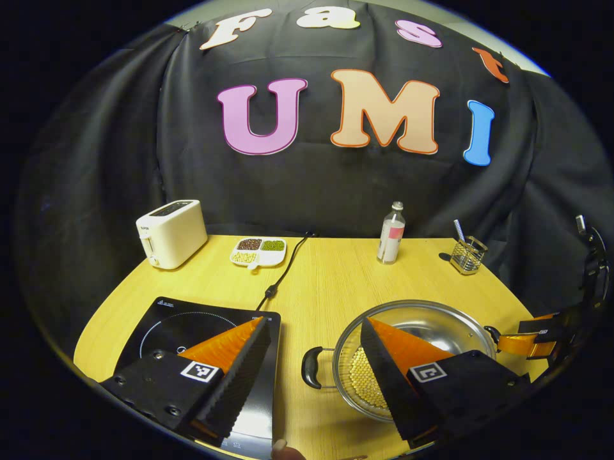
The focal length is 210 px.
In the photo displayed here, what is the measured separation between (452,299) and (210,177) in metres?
0.843

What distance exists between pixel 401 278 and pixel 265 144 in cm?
59.1

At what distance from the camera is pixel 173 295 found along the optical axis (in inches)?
15.18

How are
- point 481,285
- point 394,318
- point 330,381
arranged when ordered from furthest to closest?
1. point 481,285
2. point 394,318
3. point 330,381

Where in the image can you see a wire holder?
(468, 255)

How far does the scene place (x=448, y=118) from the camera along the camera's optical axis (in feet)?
1.442

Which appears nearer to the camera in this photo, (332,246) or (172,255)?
(172,255)

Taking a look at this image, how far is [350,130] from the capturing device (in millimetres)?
518

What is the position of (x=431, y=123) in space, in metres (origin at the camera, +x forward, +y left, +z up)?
(0.459, -0.373, 0.375)

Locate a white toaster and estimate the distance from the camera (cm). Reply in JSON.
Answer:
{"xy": [170, 234], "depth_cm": 45.7}

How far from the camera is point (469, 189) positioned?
1.836 ft

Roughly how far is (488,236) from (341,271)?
0.667 metres

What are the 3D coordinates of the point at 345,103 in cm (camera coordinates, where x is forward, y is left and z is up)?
(47.4, -10.3, 41.1)

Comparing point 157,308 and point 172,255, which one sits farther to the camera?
point 172,255

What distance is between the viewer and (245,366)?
86mm

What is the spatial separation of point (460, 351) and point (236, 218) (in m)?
0.767

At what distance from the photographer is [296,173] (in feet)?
2.046

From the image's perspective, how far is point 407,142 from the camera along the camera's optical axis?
1.663 feet

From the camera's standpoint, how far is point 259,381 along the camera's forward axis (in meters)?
0.192

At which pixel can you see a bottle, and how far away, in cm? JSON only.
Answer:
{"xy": [391, 234], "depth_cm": 48.9}
